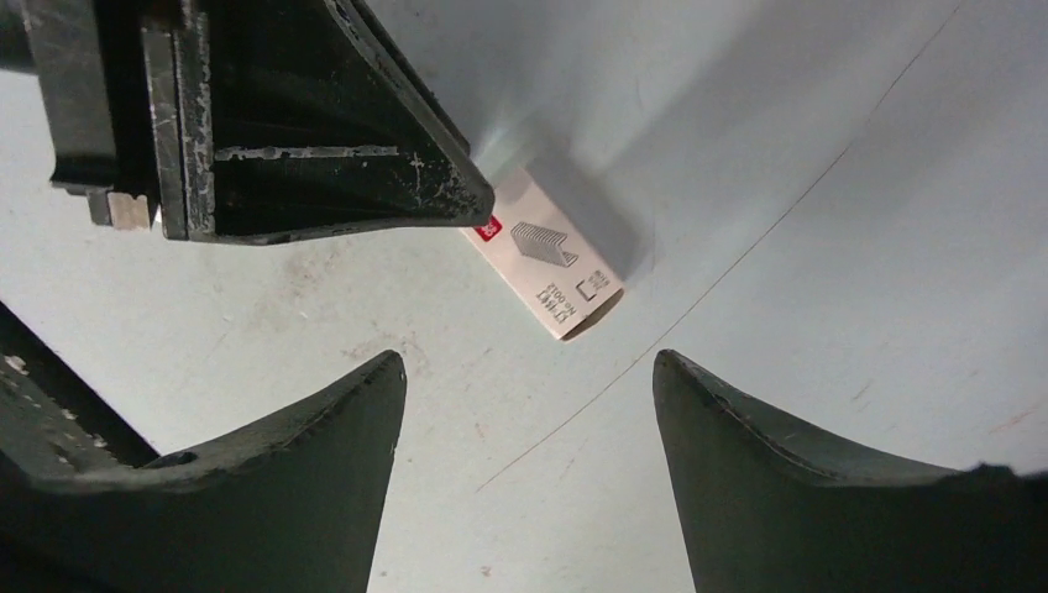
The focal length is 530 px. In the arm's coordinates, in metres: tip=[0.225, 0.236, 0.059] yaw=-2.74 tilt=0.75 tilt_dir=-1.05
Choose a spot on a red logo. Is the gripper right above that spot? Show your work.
Red logo: pixel (492, 227)
Spot straight below the gripper: (539, 333)
Offset right in the picture ≈ -0.016 m
Offset up in the picture ≈ 0.037 m
Picture right, in the arm's axes = (cos(yaw), sin(yaw)) = (cos(-2.74), sin(-2.74)) = (-0.920, -0.391)
Picture up, in the arm's axes = (-sin(yaw), cos(yaw)) = (0.391, -0.920)
Move = offset right × picture right + offset up × picture up = -0.016 × (-0.920, -0.391) + 0.037 × (0.391, -0.920) = (0.029, -0.028) m
New position = tip + move = (0.225, 0.236) + (0.029, -0.028) = (0.254, 0.208) m
Distance to move = √(0.029² + (-0.028)²) = 0.040 m
Lined up (within 0.02 m)? 0.040 ≥ 0.02, so no
